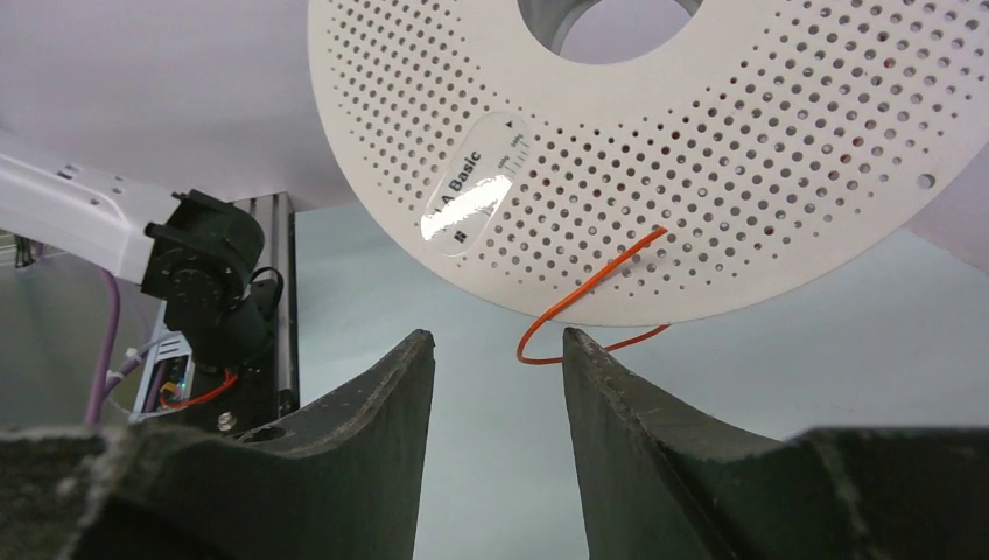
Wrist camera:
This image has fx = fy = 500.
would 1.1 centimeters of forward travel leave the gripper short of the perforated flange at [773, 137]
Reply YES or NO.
YES
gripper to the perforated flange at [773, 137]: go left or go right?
Right
